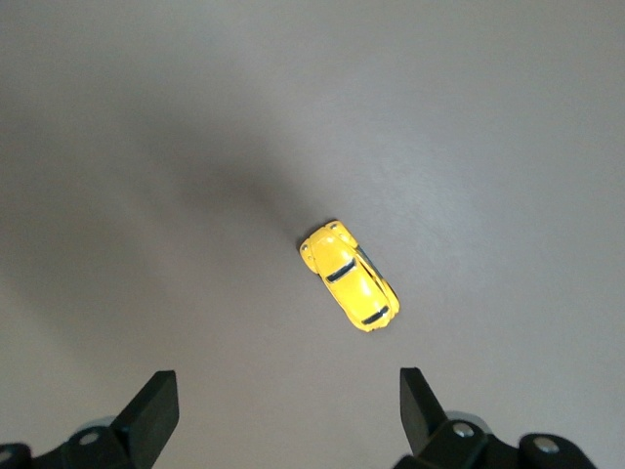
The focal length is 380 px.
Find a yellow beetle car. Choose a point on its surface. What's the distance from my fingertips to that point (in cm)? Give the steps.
Where the fingertips would meet: at (290, 373), depth ≈ 16.4 cm
Yellow beetle car: at (330, 251), depth ≈ 29.5 cm
Ahead = object depth - fingertip depth = 29.5 - 16.4 = 13.1 cm
Right of the fingertips ≈ 2.3 cm
Down from the fingertips ≈ -4.8 cm
Straight-line distance = sqrt(ahead^2 + right^2 + down^2) = sqrt(13.1^2 + 2.3^2 + (-4.8)^2) = 14.1 cm
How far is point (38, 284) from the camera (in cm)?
35.7
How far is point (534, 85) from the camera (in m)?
0.308
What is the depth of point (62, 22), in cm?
31.7
